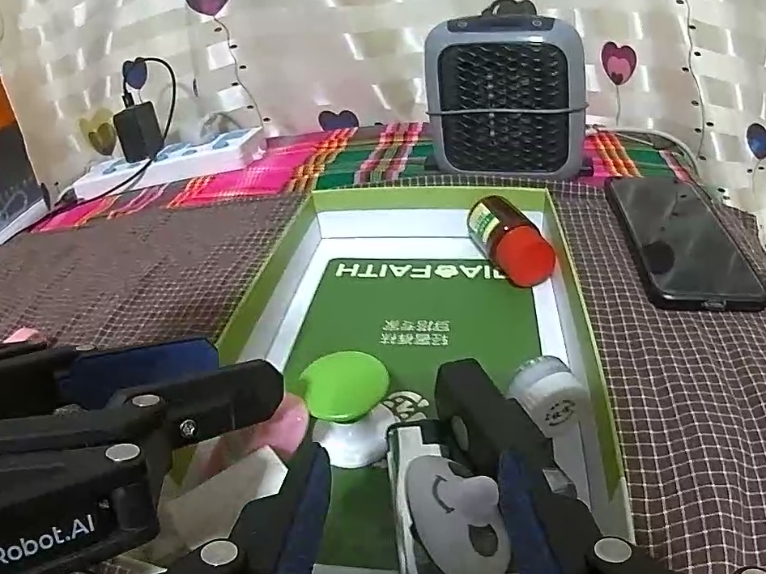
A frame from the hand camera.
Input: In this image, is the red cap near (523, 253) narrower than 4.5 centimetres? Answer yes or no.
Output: Yes.
